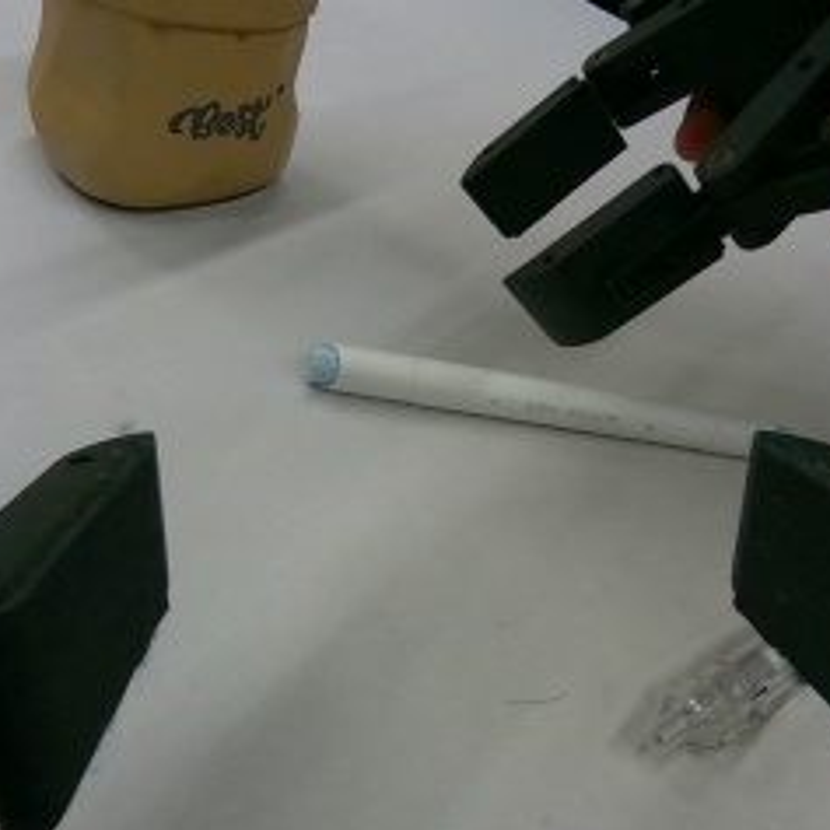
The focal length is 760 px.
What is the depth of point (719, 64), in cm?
18.4
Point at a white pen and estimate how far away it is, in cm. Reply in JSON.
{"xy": [362, 372], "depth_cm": 19.9}
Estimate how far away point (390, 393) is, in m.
0.203
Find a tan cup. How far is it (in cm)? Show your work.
Position in the image: (162, 75)
Endpoints: (29, 103), (295, 103)
Span in pixels = 295 − 29 = 266 px
Physical span ≈ 7.9 cm
Distance from the camera = focal length × physical span / span in pixels = 760 × 7.9 / 266 = 22.6 cm
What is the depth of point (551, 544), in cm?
18.8
